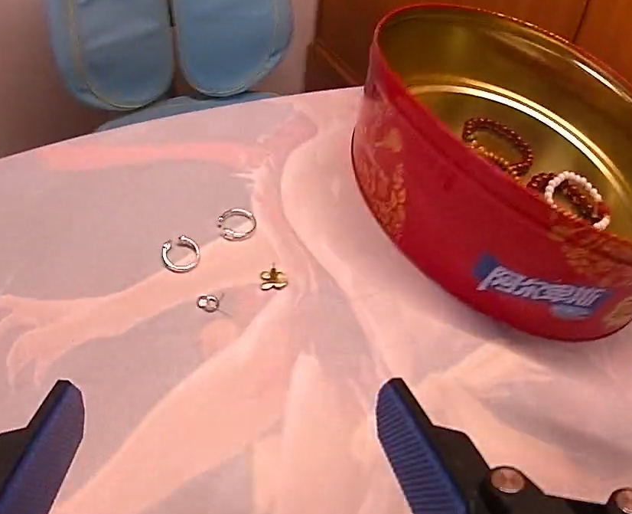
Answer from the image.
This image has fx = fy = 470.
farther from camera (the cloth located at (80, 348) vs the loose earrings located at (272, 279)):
The loose earrings.
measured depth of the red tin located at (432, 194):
237 mm.
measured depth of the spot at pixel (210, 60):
806 mm.
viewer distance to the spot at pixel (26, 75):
924 mm.
